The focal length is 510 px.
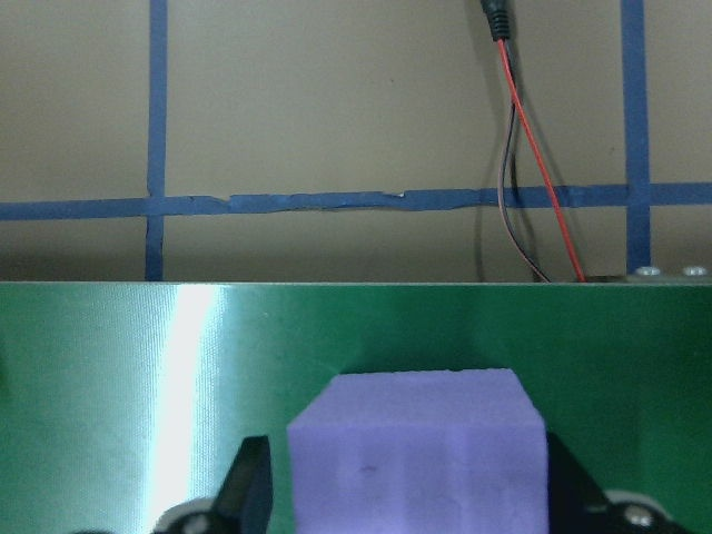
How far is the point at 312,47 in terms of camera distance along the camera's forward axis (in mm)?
256

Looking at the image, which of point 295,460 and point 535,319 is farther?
point 535,319

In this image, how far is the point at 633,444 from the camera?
0.165 meters

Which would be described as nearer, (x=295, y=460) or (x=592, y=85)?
(x=295, y=460)

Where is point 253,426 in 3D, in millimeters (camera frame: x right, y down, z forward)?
(-39, 58, 186)

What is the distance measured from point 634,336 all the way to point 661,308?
12 mm

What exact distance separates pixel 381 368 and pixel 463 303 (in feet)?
0.119

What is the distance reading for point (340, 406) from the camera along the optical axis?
0.474ft

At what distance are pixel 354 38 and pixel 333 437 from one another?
19.8cm

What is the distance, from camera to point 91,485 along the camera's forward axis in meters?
0.195

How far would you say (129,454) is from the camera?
19.3 cm

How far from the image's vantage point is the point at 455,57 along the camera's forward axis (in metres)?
0.244

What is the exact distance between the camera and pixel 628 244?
0.752 feet

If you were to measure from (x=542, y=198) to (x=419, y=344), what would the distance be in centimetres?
10.4

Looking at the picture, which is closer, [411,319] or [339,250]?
[411,319]

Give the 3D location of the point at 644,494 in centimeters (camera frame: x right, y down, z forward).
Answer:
(9.1, 7.3, 16.4)

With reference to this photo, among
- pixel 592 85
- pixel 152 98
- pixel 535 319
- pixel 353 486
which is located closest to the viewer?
pixel 353 486

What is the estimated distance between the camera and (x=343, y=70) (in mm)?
253

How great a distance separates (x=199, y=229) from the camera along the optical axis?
262 millimetres

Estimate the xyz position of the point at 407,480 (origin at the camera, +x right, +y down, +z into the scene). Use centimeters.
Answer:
(1.2, 5.2, 12.6)

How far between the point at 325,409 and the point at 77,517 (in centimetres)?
12.6

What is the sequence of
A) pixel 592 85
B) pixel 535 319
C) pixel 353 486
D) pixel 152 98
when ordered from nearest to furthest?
1. pixel 353 486
2. pixel 535 319
3. pixel 592 85
4. pixel 152 98

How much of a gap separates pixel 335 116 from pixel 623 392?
0.568ft
